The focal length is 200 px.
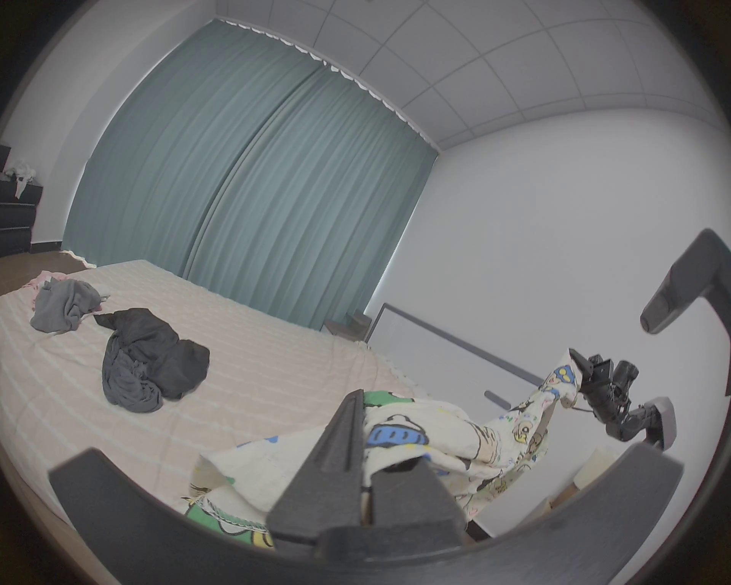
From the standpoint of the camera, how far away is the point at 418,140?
6.499ft

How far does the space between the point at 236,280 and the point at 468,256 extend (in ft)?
6.139

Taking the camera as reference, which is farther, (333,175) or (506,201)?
(333,175)

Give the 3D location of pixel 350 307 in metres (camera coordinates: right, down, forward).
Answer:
(-0.148, 0.162, 2.097)

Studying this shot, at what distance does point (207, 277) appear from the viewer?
1.403 meters

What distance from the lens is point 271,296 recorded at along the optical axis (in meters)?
1.691

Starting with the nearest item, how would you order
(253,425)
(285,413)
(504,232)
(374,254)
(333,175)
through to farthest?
(253,425), (285,413), (504,232), (333,175), (374,254)

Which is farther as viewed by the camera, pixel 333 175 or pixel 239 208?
pixel 333 175

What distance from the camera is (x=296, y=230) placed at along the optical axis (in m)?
1.658

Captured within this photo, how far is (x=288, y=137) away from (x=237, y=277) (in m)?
1.326

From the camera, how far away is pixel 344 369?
104.7 centimetres

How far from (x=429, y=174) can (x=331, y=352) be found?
2.279 meters

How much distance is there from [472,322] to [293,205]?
65.64 inches

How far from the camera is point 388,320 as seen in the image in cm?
171.5

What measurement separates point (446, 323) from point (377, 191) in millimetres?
1479

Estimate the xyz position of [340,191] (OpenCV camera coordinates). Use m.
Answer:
(-0.230, -0.959, 1.750)

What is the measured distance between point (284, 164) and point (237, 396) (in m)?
1.767

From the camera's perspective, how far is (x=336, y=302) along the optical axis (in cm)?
200.6

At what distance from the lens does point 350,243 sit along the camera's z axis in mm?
1916

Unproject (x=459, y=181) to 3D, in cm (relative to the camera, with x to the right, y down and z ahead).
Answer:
(92.3, -108.2, 165.5)

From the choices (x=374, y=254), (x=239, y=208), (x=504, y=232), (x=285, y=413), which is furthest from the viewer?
(x=374, y=254)

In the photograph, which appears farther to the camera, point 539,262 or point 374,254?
point 374,254

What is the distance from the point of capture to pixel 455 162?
1.809 m
